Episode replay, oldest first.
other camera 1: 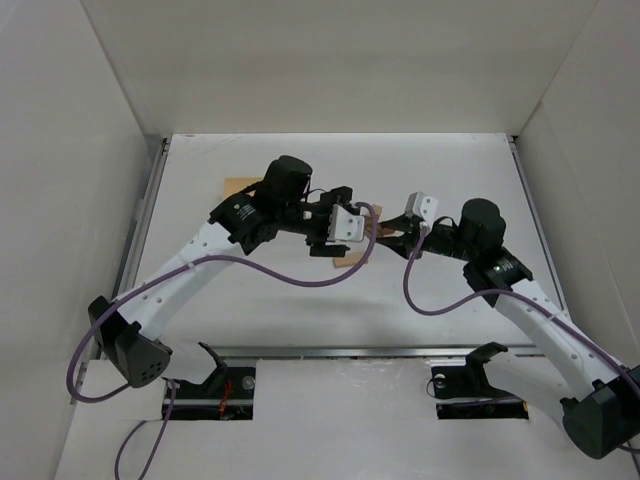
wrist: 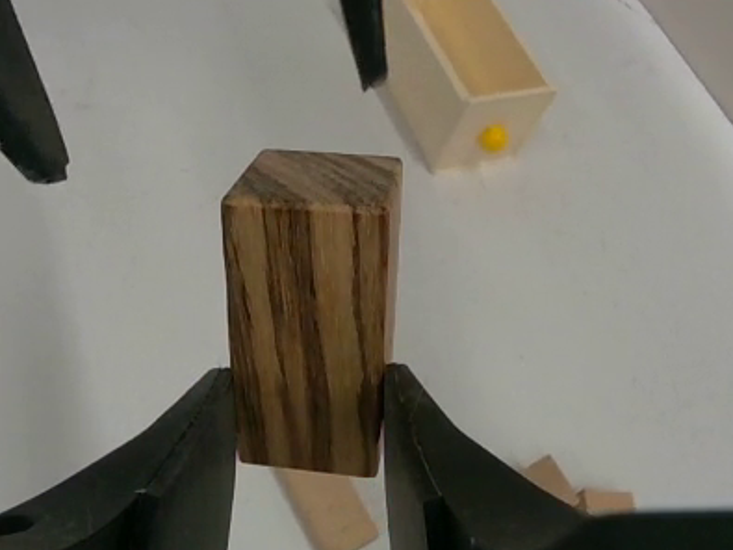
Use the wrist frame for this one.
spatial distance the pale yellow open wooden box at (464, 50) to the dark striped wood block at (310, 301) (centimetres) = 49.1
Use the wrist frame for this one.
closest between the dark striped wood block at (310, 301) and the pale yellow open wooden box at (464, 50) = dark striped wood block
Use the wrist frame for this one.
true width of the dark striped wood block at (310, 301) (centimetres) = 3.1
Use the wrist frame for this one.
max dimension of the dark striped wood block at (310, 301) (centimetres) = 6.5
